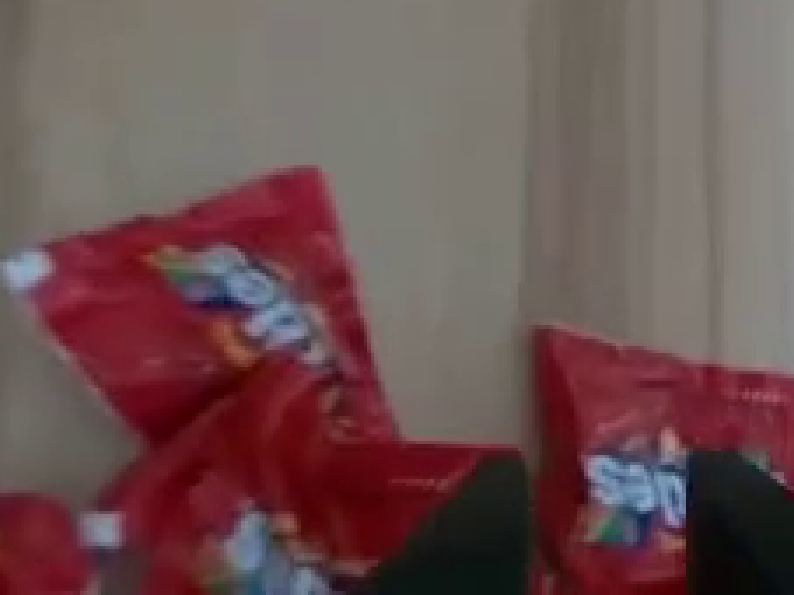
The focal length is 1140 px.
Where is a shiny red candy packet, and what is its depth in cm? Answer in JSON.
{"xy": [201, 292], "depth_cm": 21.6}
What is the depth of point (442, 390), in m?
0.255
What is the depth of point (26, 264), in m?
0.205
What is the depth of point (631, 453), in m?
0.248
